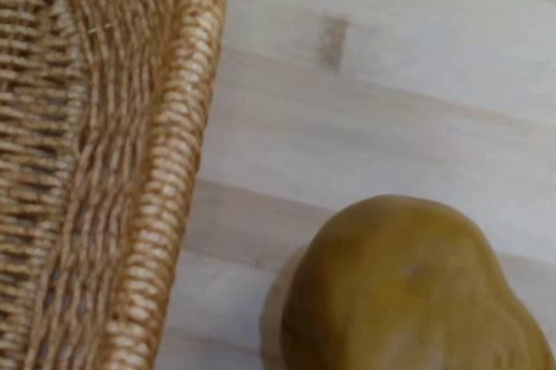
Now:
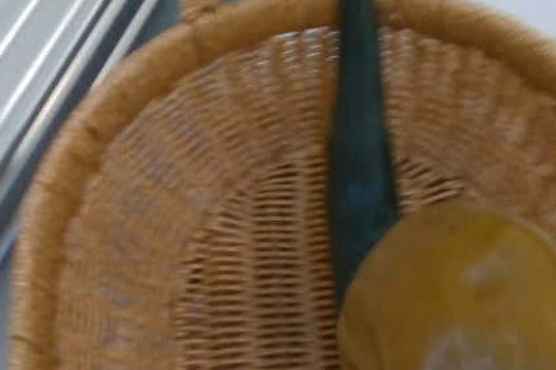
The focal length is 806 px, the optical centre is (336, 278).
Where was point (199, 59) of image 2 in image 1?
out of view
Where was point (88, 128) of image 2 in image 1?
out of view
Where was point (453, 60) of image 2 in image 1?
out of view
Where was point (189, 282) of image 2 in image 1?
out of view
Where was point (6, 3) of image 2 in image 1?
out of view
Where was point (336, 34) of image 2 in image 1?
out of view
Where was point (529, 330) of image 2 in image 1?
moved
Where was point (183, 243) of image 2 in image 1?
out of view
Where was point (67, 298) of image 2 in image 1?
out of view
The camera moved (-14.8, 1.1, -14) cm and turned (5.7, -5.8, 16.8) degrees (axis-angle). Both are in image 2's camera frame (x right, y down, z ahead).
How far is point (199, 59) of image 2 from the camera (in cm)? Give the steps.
Match in image 1: out of view, so can't triangulate
Estimated depth ~ 39.1 cm
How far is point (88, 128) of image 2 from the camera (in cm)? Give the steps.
Match in image 1: out of view, so can't triangulate
Estimated depth ~ 37.1 cm
